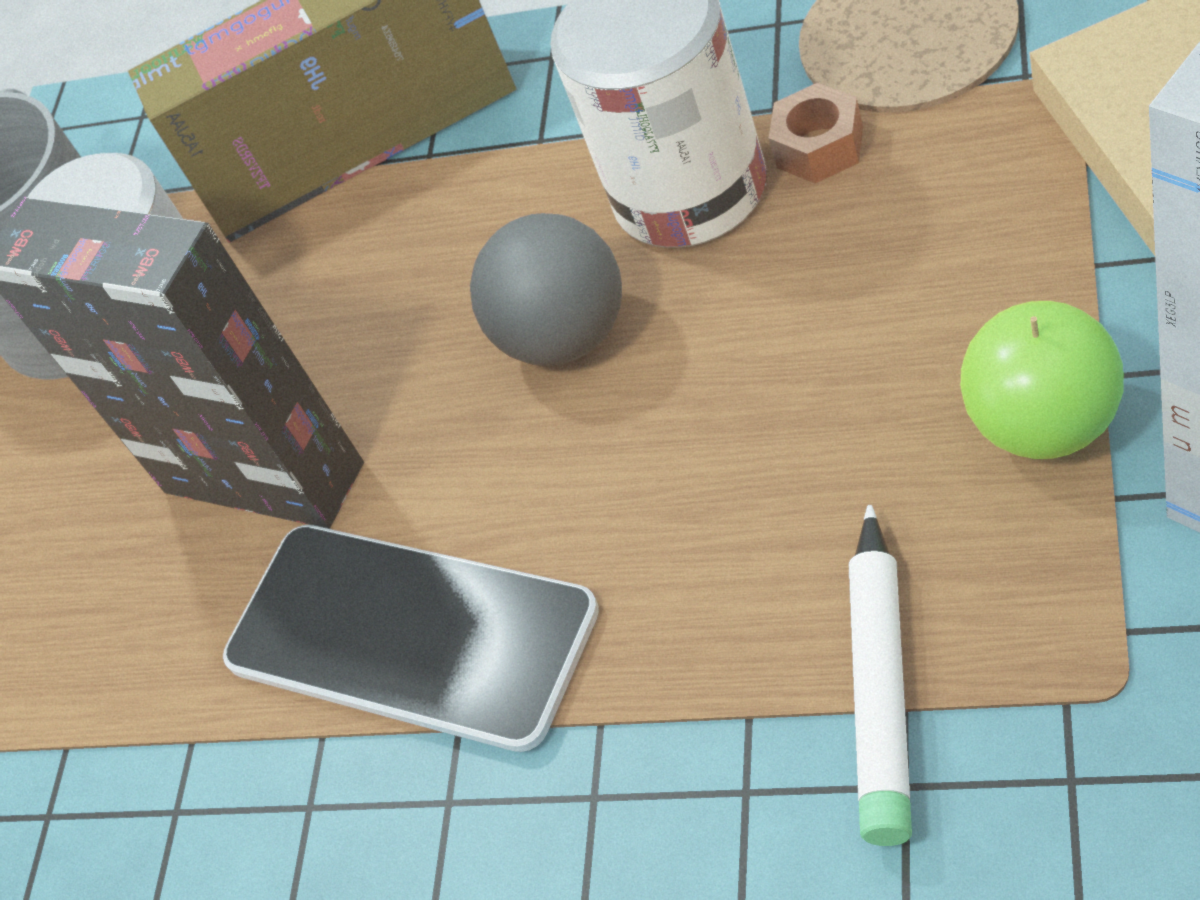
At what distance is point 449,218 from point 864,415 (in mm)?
246

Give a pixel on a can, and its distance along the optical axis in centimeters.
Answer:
(662, 115), 77.7 centimeters

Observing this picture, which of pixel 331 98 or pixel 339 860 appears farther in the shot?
pixel 331 98

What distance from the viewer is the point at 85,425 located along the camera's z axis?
2.908 ft

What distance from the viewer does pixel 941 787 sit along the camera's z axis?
2.194 feet

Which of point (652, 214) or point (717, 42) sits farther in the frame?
point (652, 214)

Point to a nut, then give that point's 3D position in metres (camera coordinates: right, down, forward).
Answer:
[811, 117], at (0.099, -0.155, 0.862)

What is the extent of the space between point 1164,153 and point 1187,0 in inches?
12.23

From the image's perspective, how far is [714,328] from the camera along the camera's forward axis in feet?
2.678

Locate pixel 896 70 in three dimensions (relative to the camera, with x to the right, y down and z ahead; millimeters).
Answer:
(140, -179, 871)

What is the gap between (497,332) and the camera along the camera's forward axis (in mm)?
793

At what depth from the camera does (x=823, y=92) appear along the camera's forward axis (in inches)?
33.55

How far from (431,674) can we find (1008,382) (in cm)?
25.4

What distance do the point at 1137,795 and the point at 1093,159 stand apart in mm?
291

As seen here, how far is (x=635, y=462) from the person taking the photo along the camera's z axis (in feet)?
2.578

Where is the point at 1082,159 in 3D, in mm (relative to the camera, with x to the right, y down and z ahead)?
(213, -128, 815)

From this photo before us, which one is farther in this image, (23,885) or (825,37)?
(825,37)

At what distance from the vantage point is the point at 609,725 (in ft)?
2.361

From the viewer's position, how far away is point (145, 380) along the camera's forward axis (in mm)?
750
